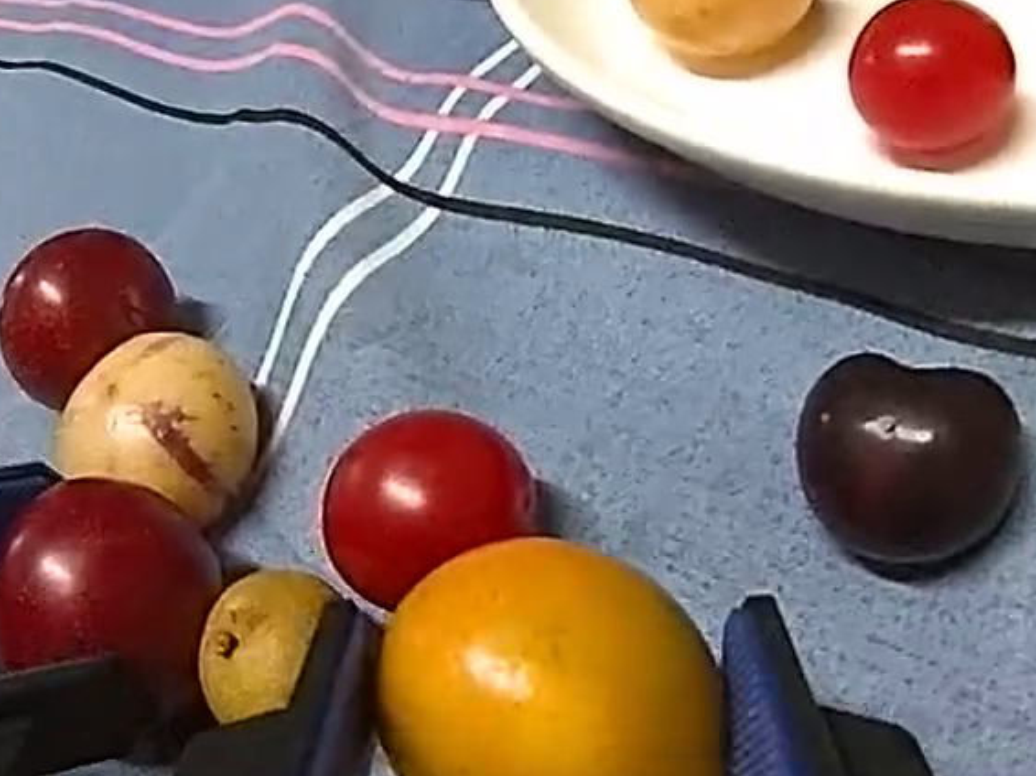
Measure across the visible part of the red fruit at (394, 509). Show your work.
Actual size ≈ 3.1 cm
Opposite edges: (325, 546), (512, 448)
Size in pixels = sqrt((512 - 325)^2 + (546 - 448)^2) = 211 px
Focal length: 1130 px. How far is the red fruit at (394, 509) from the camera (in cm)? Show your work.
Distance from the camera = focal length * actual size / size in pixels = 1130 * 3.1 / 211 = 16.6 cm
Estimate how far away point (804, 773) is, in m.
0.088
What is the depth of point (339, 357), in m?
0.207
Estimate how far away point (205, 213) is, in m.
0.265
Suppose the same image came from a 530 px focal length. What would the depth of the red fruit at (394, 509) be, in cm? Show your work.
Distance from the camera = focal length * actual size / size in pixels = 530 * 3.1 / 211 = 7.8 cm
